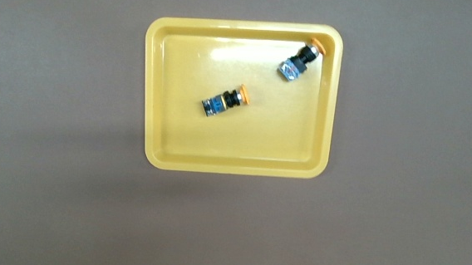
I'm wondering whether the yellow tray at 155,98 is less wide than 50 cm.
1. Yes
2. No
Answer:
1. Yes
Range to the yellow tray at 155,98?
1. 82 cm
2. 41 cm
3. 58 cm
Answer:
3. 58 cm
